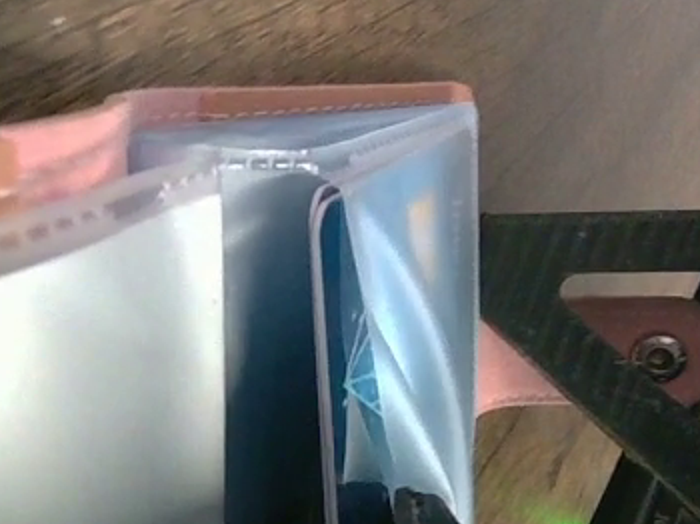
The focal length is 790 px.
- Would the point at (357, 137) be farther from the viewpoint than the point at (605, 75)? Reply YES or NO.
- NO
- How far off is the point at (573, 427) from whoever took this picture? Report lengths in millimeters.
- 207 millimetres or so.
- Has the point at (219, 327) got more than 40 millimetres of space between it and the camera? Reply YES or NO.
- YES
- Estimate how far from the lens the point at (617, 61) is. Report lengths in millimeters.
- Roughly 191 millimetres from the viewpoint.
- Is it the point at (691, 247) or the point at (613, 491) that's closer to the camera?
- the point at (691, 247)
